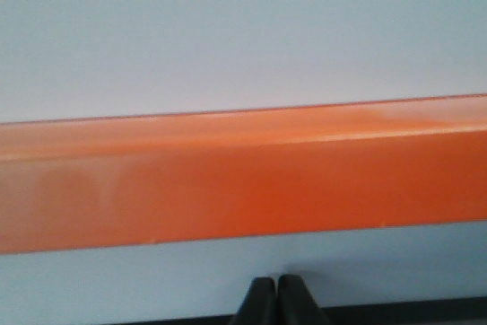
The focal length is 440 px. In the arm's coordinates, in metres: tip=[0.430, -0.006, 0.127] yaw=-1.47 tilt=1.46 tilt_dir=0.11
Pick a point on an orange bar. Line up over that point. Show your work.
Orange bar: at (286, 171)
Spot straight below the gripper: (275, 305)
Gap right in the image ≈ 0.004 m
Gap up in the image ≈ -0.004 m
Image right, in the arm's axes = (cos(yaw), sin(yaw)) = (cos(-1.47), sin(-1.47)) = (0.101, -0.995)
Image up, in the arm's axes = (-sin(yaw), cos(yaw)) = (0.995, 0.101)
Move = gap right × image right + gap up × image up = 0.004 × (0.101, -0.995) + (-0.004) × (0.995, 0.101) = (-0.004, -0.004) m
New position = tip + move = (0.430, -0.006) + (-0.004, -0.004) = (0.426, -0.010) m
Distance to move = √((-0.004)² + (-0.004)²) = 0.006 m
Lined up before moving (within 0.02 m)? 0.006 < 0.02, so yes
